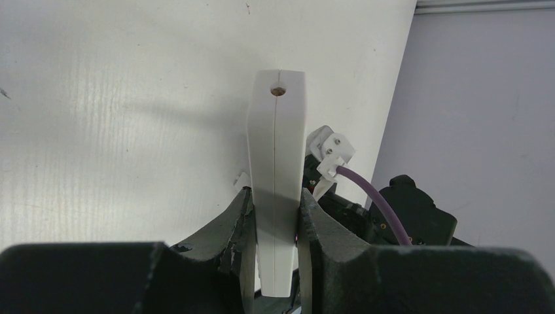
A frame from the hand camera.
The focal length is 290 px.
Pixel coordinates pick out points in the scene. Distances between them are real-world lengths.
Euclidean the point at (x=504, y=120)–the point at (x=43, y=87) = 90.3 centimetres
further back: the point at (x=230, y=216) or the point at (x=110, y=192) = the point at (x=110, y=192)
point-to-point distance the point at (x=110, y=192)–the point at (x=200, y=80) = 14.2 centimetres
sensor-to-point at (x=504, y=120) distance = 69.8 centimetres
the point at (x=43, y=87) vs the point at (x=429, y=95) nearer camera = the point at (x=43, y=87)
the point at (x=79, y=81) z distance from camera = 21.0 centimetres
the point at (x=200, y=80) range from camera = 29.5 centimetres
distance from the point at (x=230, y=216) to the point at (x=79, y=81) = 19.6 centimetres
